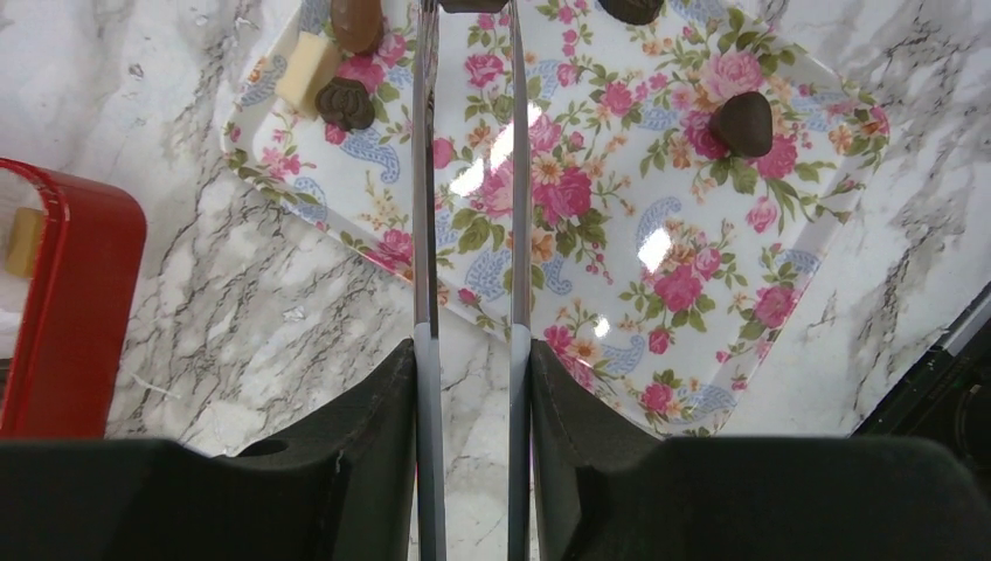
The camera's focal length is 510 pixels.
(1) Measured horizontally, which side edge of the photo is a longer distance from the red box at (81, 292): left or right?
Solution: right
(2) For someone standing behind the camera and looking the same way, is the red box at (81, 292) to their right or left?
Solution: left
